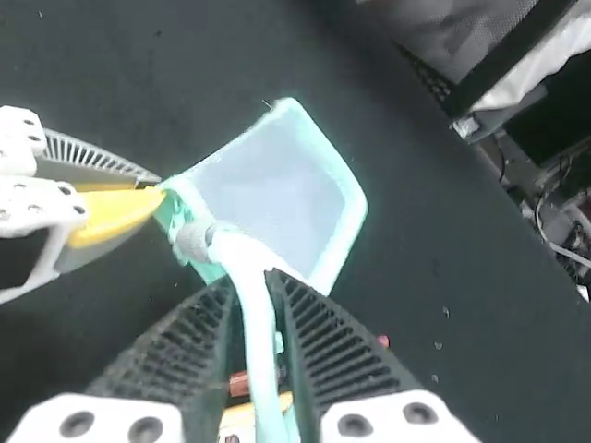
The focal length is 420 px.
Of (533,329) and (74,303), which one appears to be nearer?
(74,303)

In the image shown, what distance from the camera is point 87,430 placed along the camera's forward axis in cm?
7.3

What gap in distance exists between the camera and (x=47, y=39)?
37.9 cm

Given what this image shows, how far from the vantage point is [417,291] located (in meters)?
0.392

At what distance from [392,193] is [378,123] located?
0.085m

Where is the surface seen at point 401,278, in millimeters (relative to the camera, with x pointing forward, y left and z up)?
(392, -104, -58)

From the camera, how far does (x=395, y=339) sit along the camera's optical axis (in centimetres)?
36.7

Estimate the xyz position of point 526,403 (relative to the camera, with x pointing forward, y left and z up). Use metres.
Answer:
(0.380, -0.214, -0.170)

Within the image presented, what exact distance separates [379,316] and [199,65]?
0.295 m

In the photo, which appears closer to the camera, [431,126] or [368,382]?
[368,382]

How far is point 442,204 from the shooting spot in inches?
17.41

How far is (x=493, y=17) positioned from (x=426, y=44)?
10.8 centimetres

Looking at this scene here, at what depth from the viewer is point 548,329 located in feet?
1.376

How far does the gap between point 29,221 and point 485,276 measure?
0.404 metres

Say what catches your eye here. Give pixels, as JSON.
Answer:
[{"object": "pen", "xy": [232, 250]}]

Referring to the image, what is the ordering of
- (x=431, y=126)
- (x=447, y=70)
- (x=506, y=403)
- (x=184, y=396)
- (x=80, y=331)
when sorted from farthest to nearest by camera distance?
(x=447, y=70), (x=431, y=126), (x=506, y=403), (x=80, y=331), (x=184, y=396)

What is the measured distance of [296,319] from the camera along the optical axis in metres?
0.108

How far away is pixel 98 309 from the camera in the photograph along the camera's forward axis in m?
0.306
